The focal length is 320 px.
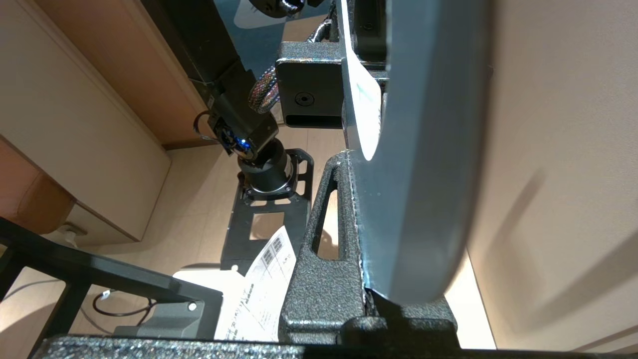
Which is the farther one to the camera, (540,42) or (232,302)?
(540,42)

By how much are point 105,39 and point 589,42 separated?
120.8 cm

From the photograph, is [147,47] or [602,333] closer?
[602,333]

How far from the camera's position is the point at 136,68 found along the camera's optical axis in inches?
43.00

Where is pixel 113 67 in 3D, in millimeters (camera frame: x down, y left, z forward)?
(-383, 701, 1083)

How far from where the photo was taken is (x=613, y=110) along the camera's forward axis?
1.039 ft

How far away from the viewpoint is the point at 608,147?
330mm

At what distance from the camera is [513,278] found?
0.644 meters

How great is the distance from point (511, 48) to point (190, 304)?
577 millimetres

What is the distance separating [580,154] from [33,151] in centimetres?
122.4

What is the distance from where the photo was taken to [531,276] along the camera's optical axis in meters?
0.560

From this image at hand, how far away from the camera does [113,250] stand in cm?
124.3

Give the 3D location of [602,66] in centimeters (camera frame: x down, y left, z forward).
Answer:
(-11.6, -29.2, 32.2)

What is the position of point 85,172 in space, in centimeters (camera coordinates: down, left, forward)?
(-2.2, 75.5, 102.6)

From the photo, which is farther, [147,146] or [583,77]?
[147,146]

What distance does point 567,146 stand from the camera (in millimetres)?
401

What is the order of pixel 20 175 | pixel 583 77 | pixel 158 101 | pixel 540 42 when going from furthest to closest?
1. pixel 158 101
2. pixel 20 175
3. pixel 540 42
4. pixel 583 77

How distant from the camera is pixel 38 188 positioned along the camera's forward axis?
0.914 metres

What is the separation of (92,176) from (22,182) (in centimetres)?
18.6

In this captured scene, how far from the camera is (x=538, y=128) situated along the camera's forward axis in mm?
462

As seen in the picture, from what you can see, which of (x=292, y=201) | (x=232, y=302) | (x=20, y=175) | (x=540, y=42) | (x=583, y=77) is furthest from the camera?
(x=20, y=175)

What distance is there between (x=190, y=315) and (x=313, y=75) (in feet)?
0.682

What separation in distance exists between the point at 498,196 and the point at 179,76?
3.523 ft
